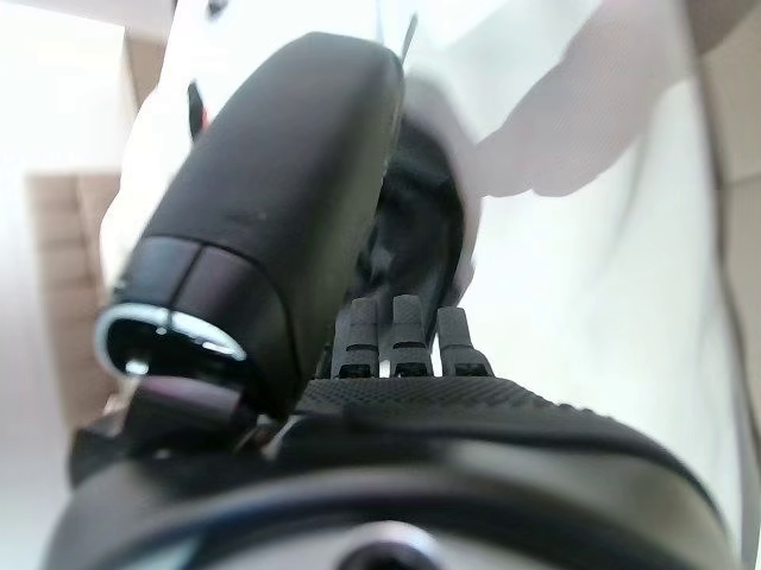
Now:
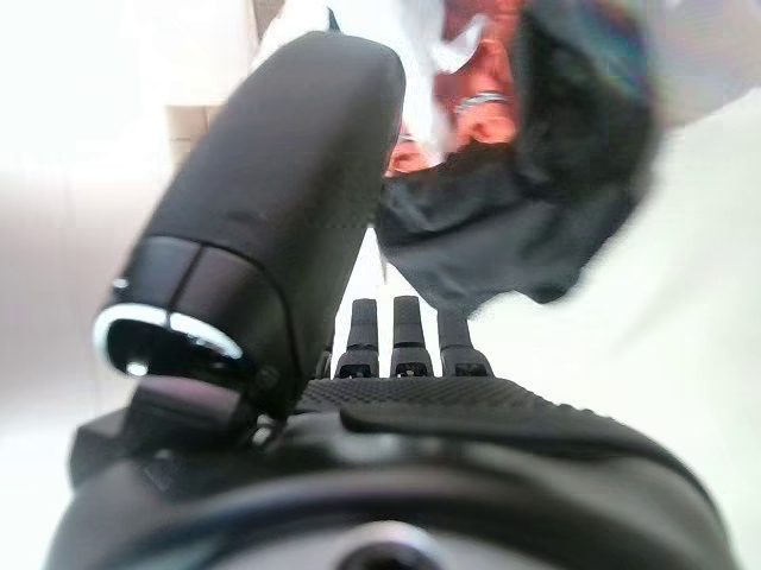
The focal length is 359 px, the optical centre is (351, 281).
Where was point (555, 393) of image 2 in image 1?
hidden
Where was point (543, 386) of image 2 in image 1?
hidden
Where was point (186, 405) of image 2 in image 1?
on the gripper
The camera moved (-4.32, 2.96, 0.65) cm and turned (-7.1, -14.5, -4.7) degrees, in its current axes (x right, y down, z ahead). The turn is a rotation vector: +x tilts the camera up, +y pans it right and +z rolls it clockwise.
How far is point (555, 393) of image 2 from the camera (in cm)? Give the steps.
In image 1: hidden, so can't triangulate
Depth by eye ≈ 35.5 cm
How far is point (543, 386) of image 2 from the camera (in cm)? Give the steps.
In image 1: hidden, so can't triangulate
Depth by eye ≈ 36.3 cm
